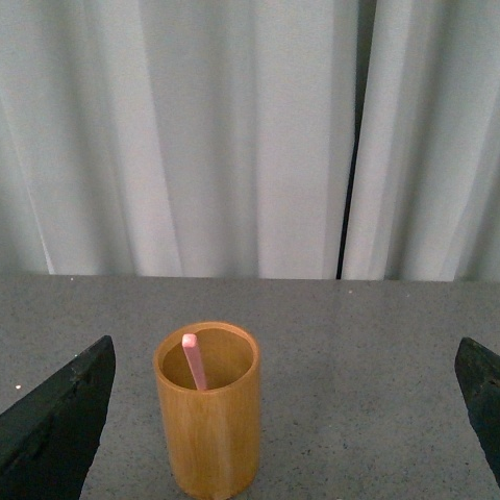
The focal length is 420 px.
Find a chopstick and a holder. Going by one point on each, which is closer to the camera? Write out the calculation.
Chopstick: at (193, 363), depth ≈ 24.0 cm
Holder: at (208, 418), depth ≈ 29.3 cm
Compare the depths: 24.0 < 29.3
Closer: chopstick
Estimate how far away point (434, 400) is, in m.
0.435
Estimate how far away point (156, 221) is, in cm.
60.0
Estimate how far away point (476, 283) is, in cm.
62.5
